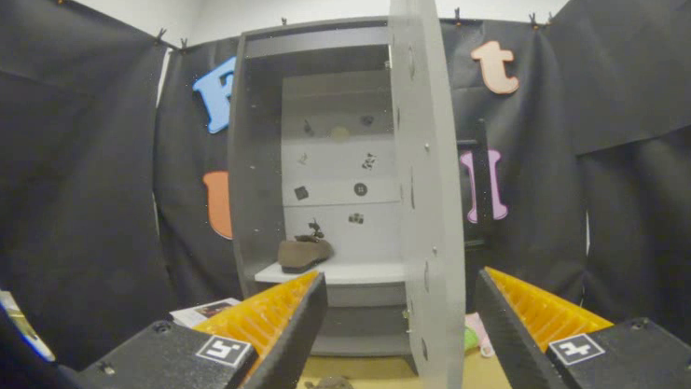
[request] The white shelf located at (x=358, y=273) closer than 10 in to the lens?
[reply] no
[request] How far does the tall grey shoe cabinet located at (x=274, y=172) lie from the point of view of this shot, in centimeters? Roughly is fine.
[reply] 84
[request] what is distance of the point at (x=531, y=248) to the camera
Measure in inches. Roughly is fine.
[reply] 39
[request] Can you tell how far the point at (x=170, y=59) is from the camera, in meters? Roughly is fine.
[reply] 1.17
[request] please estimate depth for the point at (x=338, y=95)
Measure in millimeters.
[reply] 859
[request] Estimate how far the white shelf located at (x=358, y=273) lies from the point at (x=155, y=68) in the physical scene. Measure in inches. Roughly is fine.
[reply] 53
